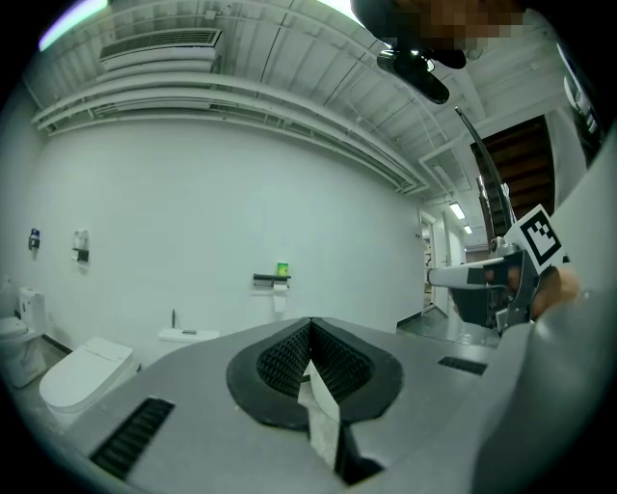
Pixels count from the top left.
Prompt: Next, the distance between the toilet paper holder near (272, 279) and the point at (254, 184).
Response: 2.7 feet

Prompt: What depth does the camera see the toilet paper holder near (272, 279) at?
Response: 3.6 feet

Prompt: Straight-line distance, the point at (282, 242) to the point at (302, 282)?
Response: 1.3 feet

Prompt: How far is the point at (333, 208) from where the picture was taken?
Response: 5.0 feet

Prompt: I need to know if the point at (395, 123) is closer than 2 feet to the camera.
Response: No

Prompt: How far do you reckon the point at (395, 123) is from the point at (268, 128)?
Response: 4.9 feet

Prompt: Of the point at (282, 242) and the point at (420, 176), which has the smaller depth?
Response: The point at (282, 242)

